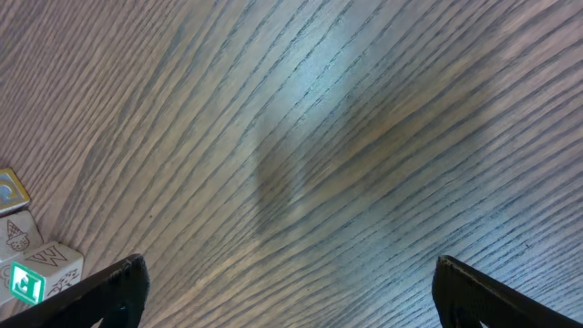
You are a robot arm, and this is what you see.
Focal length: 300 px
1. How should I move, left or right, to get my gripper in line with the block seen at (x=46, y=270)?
Left.
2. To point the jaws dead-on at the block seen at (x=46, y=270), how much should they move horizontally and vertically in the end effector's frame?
Left by 6.9 inches, down by 3.4 inches.
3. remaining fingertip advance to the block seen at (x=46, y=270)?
Around 3.4 inches.
